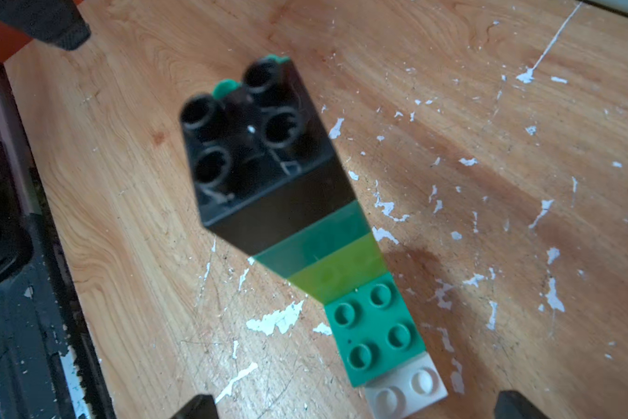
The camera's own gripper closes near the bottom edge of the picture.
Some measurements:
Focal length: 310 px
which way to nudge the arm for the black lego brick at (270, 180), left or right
Left
